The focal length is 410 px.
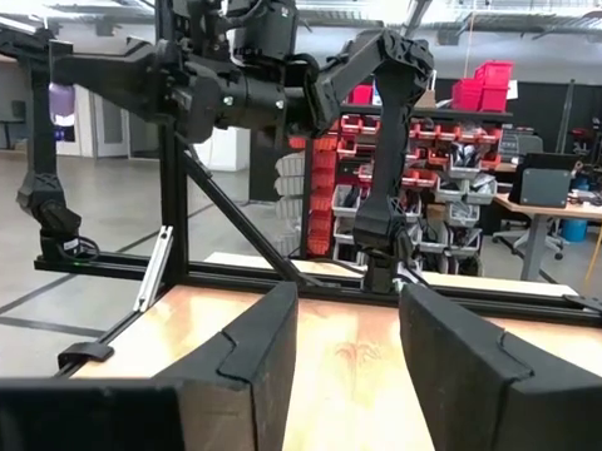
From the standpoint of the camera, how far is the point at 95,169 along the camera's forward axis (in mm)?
5355

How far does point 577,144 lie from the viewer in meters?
4.078

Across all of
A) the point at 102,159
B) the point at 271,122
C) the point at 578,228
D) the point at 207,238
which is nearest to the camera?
the point at 271,122

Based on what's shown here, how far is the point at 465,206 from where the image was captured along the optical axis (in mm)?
2194

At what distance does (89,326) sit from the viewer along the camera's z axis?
221.1 cm

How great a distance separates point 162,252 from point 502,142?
2352mm

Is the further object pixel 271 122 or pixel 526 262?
pixel 526 262

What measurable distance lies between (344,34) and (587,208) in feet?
11.504

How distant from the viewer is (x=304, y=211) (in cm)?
268.0

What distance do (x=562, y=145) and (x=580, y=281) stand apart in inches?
69.54

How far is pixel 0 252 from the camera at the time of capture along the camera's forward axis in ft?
10.518

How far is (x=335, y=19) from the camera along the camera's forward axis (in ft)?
15.177

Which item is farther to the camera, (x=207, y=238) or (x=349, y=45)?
(x=207, y=238)

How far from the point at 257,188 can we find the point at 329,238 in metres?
1.687

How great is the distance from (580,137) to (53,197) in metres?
4.741

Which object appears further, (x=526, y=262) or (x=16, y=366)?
(x=526, y=262)

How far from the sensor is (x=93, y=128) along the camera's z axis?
514.2 cm

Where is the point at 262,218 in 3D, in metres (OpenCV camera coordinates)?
(-0.347, -0.063, 3.722)

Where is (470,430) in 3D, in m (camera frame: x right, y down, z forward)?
(0.029, 0.035, 0.068)

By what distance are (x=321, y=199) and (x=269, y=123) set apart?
2179 millimetres

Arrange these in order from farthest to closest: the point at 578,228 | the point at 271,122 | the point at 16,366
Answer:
the point at 578,228 > the point at 16,366 > the point at 271,122

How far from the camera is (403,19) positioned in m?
4.552

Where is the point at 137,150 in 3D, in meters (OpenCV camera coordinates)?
(-2.190, -0.999, 5.466)
